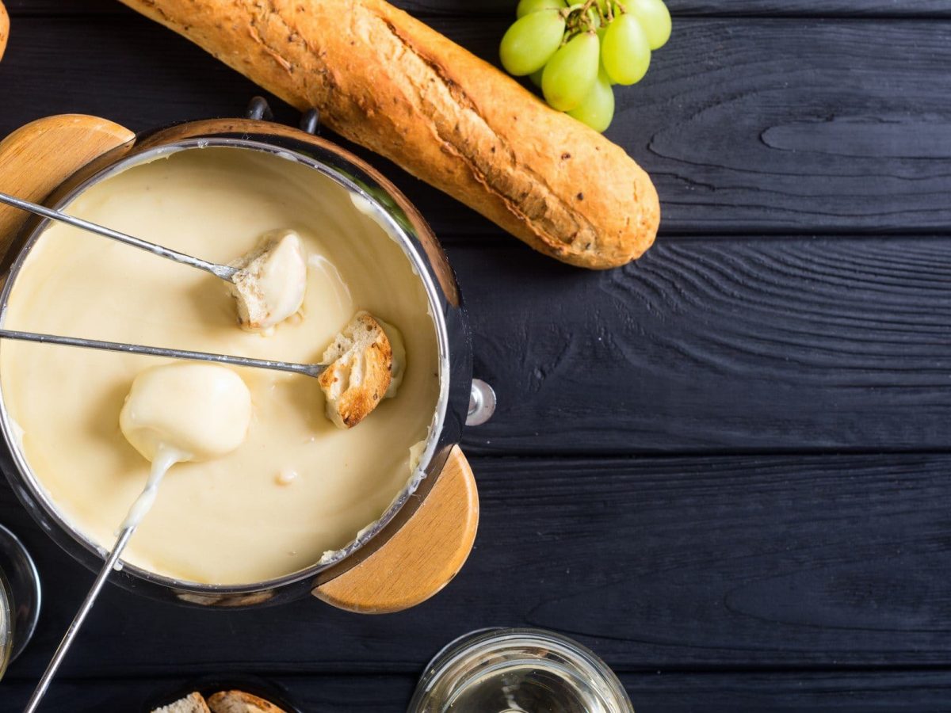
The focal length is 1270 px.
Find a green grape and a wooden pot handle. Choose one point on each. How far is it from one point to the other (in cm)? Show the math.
Green grape: pixel (571, 72), depth ≈ 45.6 cm
Wooden pot handle: pixel (415, 550), depth ≈ 45.4 cm
Gap in the image plane ≈ 18.1 cm
Depth gap = 45.6 - 45.4 = 0.2 cm
Straight-line distance = sqrt(gap in the image plane^2 + depth gap^2) = sqrt(18.1^2 + 0.2^2) = 18.1 cm
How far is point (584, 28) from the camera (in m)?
0.459
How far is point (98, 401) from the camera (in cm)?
42.0
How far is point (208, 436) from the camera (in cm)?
40.5
